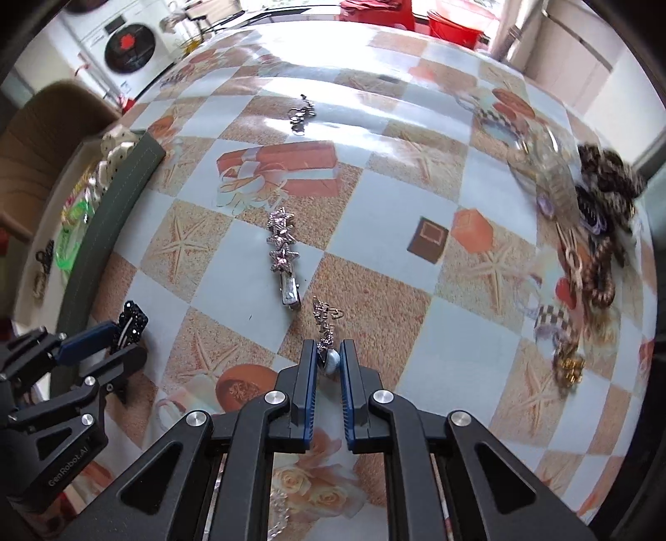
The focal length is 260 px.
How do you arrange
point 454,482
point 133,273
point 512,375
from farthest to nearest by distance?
point 133,273
point 512,375
point 454,482

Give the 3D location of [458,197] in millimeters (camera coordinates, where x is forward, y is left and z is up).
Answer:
(147, -87, 57)

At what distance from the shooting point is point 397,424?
6.4cm

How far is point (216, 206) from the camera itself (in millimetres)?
165

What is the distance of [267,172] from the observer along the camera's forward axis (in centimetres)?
16.6

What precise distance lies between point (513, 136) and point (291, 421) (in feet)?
0.86

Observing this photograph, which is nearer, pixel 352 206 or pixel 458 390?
pixel 458 390

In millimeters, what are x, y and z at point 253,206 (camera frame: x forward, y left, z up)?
(160, 49, 52)

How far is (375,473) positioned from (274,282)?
12.6cm

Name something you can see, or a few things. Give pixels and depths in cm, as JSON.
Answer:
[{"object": "small crystal earring", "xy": [327, 333], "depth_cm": 13.5}, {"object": "small silver charm", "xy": [300, 114], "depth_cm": 17.5}, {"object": "silver star hair clip", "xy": [283, 249], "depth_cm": 14.1}]

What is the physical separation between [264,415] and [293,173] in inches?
5.89

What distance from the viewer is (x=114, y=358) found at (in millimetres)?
108

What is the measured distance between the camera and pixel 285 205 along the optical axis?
15.8cm

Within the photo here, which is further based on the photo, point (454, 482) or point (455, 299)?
point (455, 299)

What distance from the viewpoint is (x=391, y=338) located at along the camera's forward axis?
13.2 centimetres

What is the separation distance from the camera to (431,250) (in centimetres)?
14.1

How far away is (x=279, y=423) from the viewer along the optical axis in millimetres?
69

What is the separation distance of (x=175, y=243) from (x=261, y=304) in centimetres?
8.5
